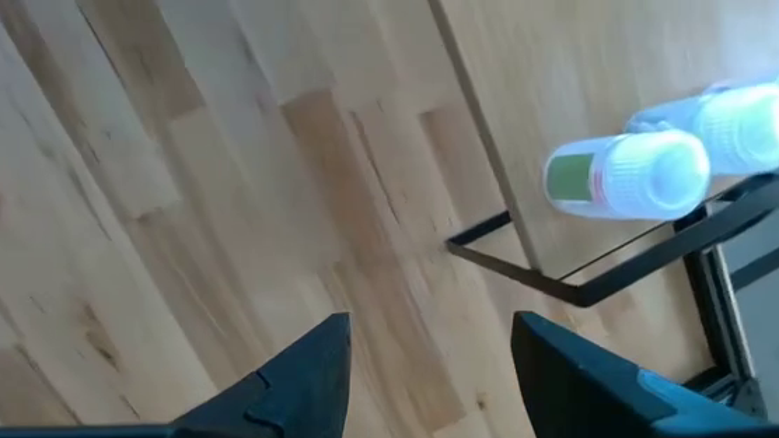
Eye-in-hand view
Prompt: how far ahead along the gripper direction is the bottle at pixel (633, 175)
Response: 64 millimeters

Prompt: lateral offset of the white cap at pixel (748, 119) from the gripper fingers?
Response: Right 120 millimeters

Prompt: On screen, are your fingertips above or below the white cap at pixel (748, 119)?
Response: Below

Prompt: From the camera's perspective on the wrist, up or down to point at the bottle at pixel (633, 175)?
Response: Up

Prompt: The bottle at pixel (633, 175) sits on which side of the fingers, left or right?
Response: Right

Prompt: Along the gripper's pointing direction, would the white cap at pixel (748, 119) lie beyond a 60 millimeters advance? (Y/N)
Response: Y

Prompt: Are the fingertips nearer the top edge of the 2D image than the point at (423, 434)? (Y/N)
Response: Y

